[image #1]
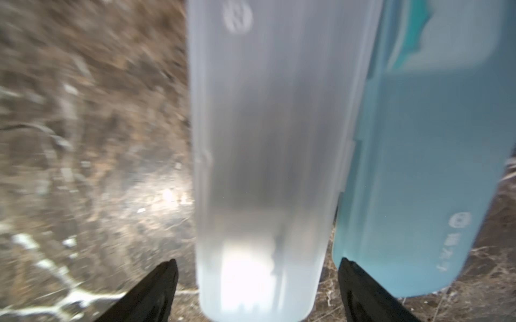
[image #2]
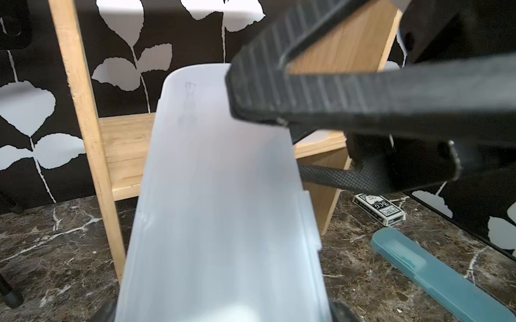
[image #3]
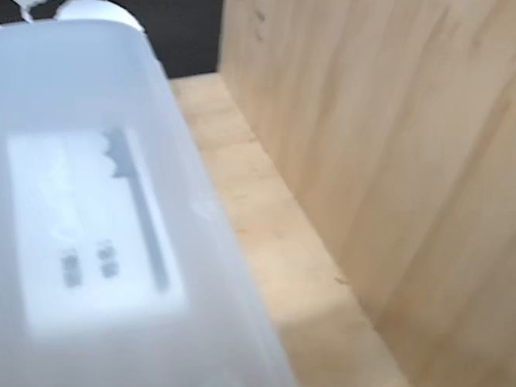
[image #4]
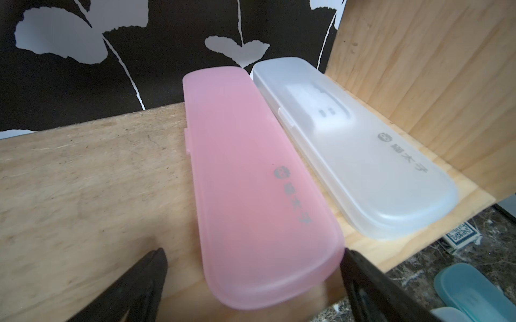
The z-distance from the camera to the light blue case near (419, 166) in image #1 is 95mm.
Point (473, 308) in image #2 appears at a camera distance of 425mm.
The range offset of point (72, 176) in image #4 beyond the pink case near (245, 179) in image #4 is 22mm.
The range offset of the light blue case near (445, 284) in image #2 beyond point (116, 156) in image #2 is 159mm.
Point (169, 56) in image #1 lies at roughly 92mm from the camera.
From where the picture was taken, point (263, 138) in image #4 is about 136mm away.
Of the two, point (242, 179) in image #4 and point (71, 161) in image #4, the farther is point (71, 161) in image #4.
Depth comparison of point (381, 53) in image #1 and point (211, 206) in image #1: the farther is point (211, 206) in image #1.
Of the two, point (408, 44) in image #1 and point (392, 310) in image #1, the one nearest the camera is point (392, 310) in image #1.
